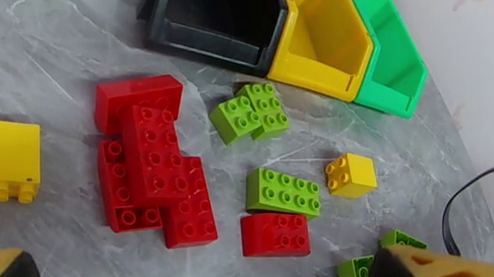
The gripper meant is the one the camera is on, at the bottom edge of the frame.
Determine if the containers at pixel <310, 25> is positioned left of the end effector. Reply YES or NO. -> NO.
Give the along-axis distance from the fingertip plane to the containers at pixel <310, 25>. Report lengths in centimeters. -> About 41 centimeters.
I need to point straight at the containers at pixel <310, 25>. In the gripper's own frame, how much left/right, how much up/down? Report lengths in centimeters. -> Right by 13 centimeters, down by 7 centimeters.
